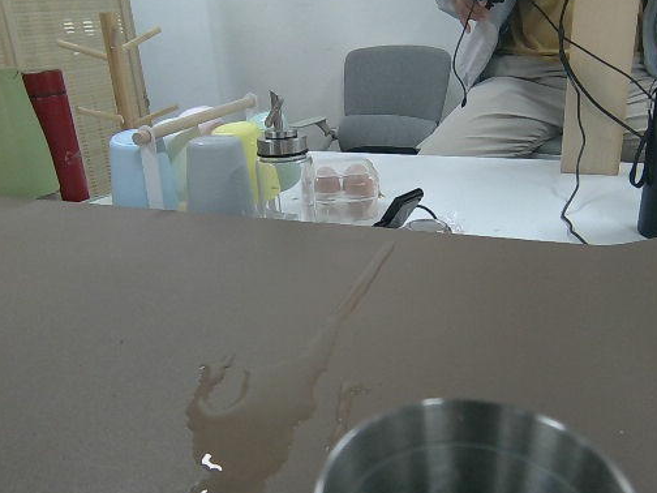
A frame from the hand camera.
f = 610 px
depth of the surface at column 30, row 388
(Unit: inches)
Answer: 13.1
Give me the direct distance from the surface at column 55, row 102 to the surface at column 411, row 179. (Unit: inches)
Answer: 21.9
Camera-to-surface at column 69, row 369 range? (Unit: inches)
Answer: 13.7
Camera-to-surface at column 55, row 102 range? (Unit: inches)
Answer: 31.1
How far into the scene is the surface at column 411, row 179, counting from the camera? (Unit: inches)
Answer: 41.2
